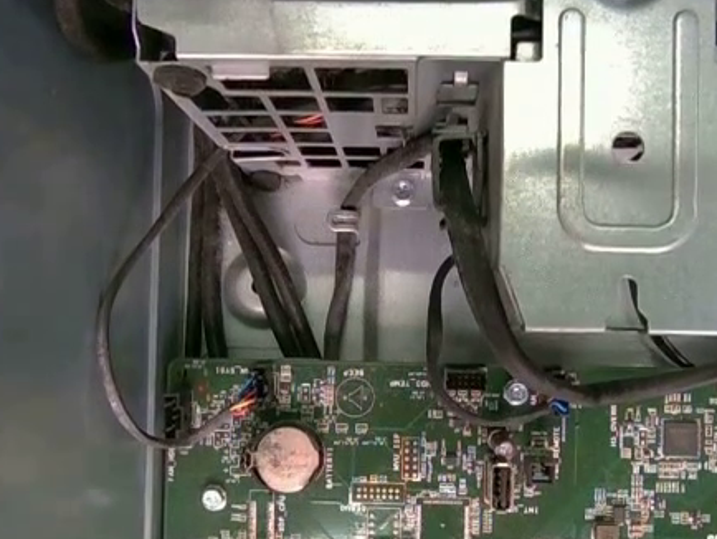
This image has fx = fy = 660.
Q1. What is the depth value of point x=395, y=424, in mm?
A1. 202mm

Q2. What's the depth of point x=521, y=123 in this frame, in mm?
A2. 127mm

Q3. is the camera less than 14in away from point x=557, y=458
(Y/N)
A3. Y

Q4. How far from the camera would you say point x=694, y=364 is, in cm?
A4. 20.6cm

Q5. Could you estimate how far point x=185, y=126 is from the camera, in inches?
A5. 8.5in

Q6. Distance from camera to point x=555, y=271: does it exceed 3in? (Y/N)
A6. Y

